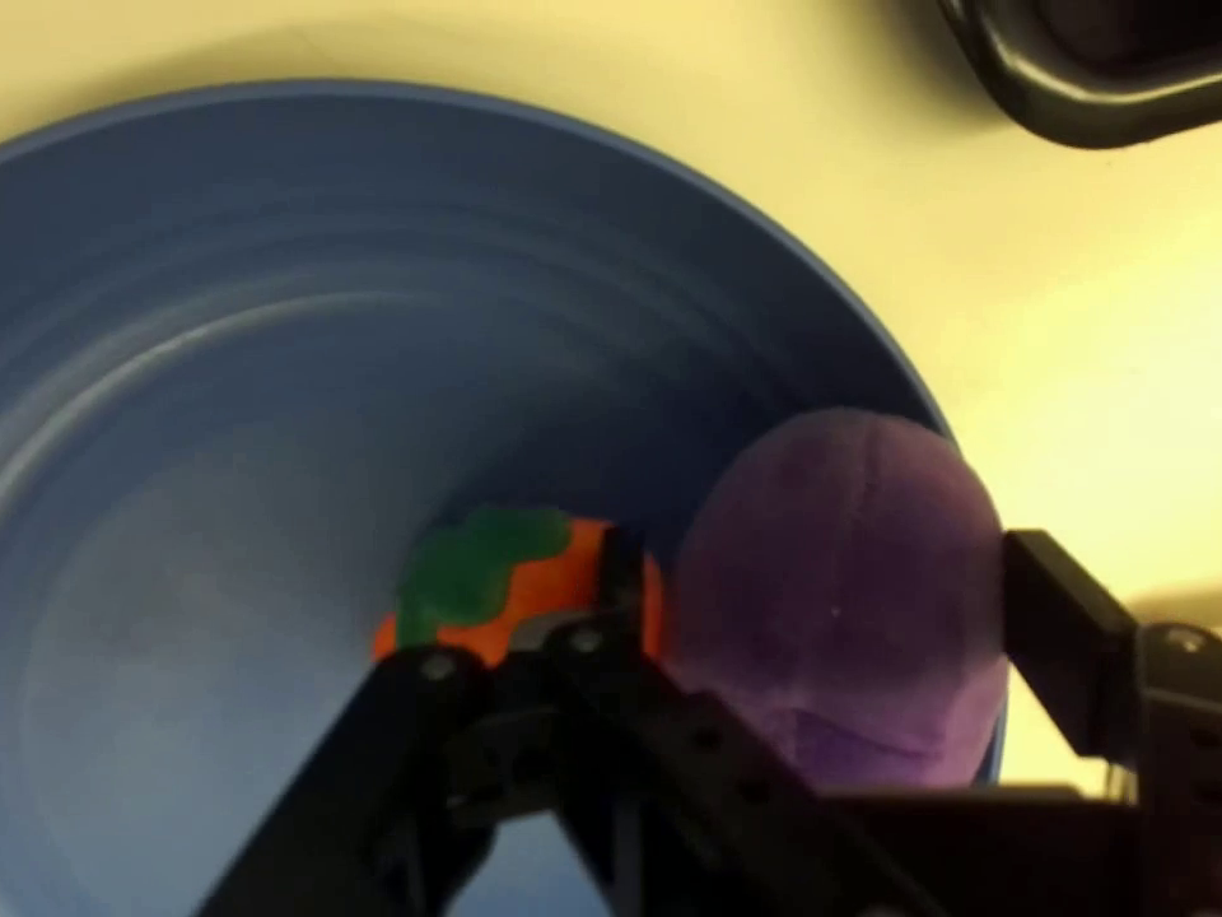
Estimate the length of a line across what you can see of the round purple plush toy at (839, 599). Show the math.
Actual size: about 5.8 cm
Edges: (665, 599), (1001, 599)
Apparent size = 1001 - 665 = 336 px
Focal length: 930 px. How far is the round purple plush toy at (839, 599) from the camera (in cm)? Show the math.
Depth = focal length * actual size / apparent size = 930 * 5.8 / 336 = 16.1 cm
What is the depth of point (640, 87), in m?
0.18
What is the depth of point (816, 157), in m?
0.20
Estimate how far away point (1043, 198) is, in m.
0.21
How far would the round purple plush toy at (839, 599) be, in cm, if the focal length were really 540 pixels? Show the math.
Depth = focal length * actual size / apparent size = 540 * 5.8 / 336 = 9.3 cm
